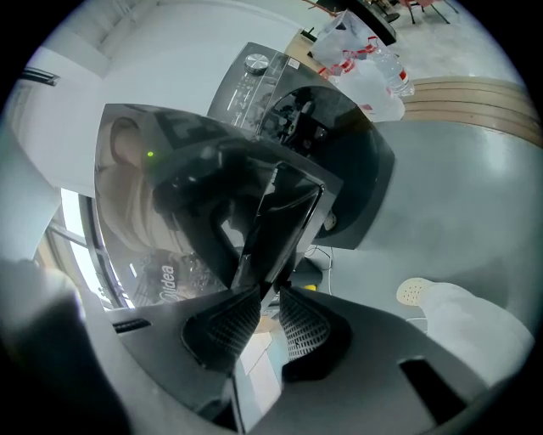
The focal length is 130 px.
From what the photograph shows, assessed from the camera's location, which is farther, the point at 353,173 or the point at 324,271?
the point at 324,271

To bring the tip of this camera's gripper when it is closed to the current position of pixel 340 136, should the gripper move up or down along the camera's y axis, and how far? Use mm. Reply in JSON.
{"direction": "up", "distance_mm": 494}

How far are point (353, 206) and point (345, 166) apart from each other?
0.653ft

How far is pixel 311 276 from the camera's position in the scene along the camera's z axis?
2.520 ft

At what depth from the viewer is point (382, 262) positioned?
1.612 ft

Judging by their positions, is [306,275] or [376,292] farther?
[306,275]

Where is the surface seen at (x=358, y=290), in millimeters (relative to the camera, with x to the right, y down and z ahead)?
(469, 387, 565)

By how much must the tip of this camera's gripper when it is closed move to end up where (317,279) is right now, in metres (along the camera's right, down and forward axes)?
(0.313, 0.350, 0.677)

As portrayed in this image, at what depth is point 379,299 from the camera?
45.2 centimetres

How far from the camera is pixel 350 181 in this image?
0.521 meters

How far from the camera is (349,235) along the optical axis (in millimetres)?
546

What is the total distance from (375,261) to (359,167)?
1.510 feet

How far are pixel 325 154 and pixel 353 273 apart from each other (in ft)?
2.235

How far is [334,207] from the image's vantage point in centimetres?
56.8

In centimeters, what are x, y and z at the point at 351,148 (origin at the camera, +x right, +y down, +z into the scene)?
(38.7, -34.6, 51.7)

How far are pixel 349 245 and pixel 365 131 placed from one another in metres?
0.569

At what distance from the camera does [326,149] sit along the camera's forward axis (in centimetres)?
63.5

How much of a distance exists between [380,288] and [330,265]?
33.7 centimetres

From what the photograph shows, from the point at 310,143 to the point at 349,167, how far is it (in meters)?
0.287

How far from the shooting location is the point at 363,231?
574mm

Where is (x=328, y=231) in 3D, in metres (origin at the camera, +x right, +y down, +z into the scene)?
(0.252, 0.053, 0.540)

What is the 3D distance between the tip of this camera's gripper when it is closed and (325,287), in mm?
849

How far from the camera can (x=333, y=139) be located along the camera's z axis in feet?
1.977
